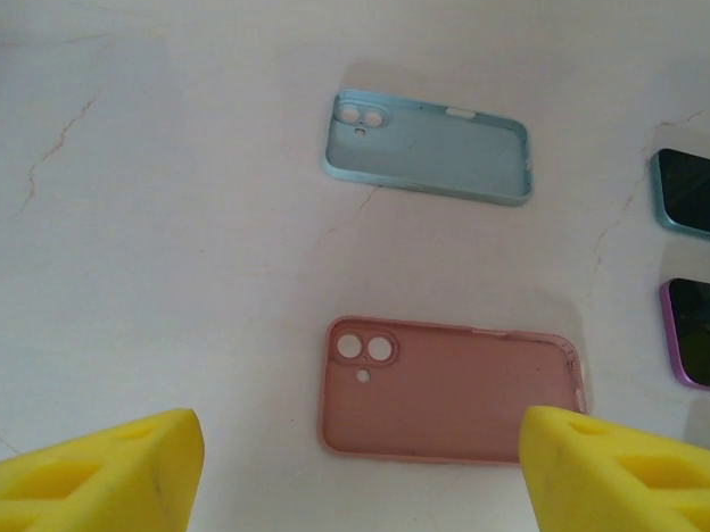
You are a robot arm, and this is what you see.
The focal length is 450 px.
(1) I'm trying to tell which is farther from the camera, the light blue case at column 427, row 148 or the pink phone case at column 450, row 390.
Solution: The light blue case
(2) Checking: how far is pixel column 489, row 10 from my camera right now?
Solution: Approx. 40 centimetres
(3) the depth at pixel column 135, row 186?
Solution: Approx. 29 centimetres
(4) which of pixel column 562, row 223 and pixel column 131, row 309 does the camera see from farther away
Solution: Pixel column 562, row 223
(5) What's the range from the camera to pixel column 297, row 305?
Solution: Approx. 26 centimetres
